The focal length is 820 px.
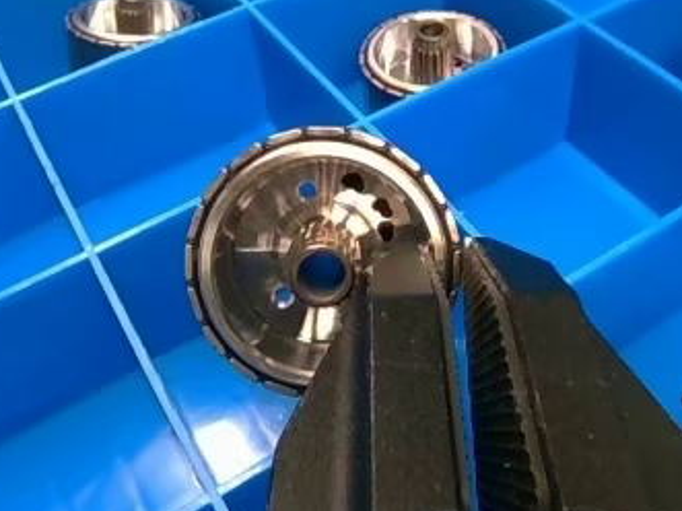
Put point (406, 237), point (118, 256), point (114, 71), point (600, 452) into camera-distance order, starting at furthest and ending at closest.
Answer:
point (114, 71) → point (118, 256) → point (406, 237) → point (600, 452)

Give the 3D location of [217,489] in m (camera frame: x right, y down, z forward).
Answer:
(-0.017, 0.032, 0.115)

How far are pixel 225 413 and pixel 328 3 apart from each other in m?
0.098

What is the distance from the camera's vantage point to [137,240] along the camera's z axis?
14.3 cm

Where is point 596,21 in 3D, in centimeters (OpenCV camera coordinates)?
(5.6, -5.1, 17.3)

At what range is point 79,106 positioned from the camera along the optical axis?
0.174 meters

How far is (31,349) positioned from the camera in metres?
0.148

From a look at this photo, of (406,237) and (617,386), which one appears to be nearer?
(617,386)

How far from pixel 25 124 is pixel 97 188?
33 mm

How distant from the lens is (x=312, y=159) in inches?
4.70

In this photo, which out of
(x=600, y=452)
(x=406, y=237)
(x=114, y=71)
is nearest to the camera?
(x=600, y=452)

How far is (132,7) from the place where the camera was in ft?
0.657

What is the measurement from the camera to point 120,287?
148mm

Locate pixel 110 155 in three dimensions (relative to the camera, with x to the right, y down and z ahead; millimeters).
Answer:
(-53, -23, 185)

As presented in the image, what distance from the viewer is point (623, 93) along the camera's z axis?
0.170 meters

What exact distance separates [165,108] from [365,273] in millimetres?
101

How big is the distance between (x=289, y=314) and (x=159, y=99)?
0.085 m

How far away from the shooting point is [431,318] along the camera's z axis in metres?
0.081

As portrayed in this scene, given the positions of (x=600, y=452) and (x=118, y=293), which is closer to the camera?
(x=600, y=452)

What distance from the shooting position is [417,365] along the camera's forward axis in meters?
0.075

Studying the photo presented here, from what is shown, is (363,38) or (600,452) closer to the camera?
(600,452)
